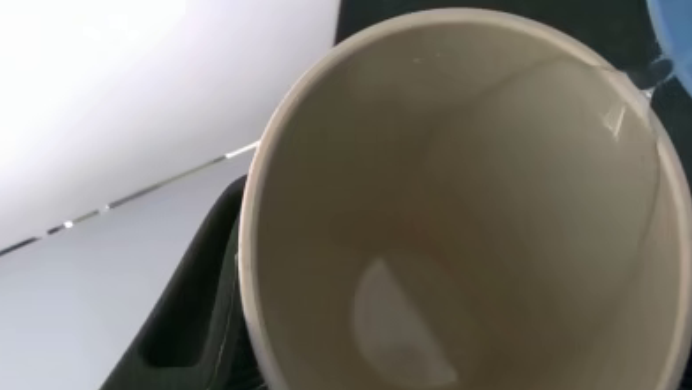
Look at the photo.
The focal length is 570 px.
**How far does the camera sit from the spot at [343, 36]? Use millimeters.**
485 mm

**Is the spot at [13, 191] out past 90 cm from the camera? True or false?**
false

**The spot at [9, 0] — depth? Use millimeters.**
354 mm

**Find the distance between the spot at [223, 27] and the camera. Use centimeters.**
43.4 cm

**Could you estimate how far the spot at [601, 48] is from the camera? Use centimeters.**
25.8 cm

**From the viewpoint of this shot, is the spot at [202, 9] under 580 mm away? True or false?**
true

